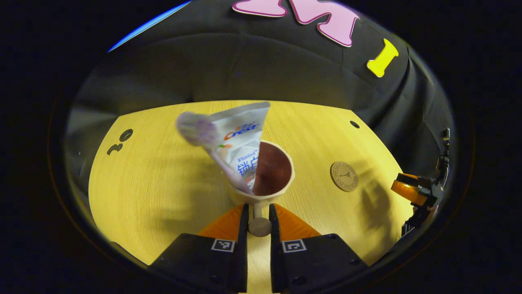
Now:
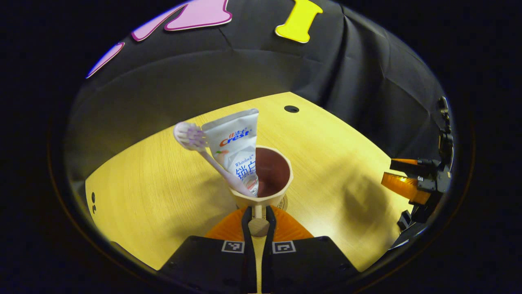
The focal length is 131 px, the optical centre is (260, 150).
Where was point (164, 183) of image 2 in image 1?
[275, 141]
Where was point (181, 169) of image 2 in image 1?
[292, 136]
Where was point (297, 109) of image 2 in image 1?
[358, 126]
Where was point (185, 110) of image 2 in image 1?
[291, 94]
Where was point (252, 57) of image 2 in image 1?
[347, 77]
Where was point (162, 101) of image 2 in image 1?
[282, 79]
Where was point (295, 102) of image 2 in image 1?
[355, 120]
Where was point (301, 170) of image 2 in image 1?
[363, 163]
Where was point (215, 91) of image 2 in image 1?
[316, 90]
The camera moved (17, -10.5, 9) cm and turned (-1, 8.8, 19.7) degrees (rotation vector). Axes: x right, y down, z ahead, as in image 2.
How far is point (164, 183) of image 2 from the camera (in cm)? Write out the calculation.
Match in image 1: (275, 141)
Lens distortion: too large to triangulate
Estimated depth ≈ 20.0 cm
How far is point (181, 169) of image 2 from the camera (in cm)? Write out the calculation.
Match in image 1: (292, 136)
Lens distortion: too large to triangulate
Estimated depth ≈ 22.7 cm
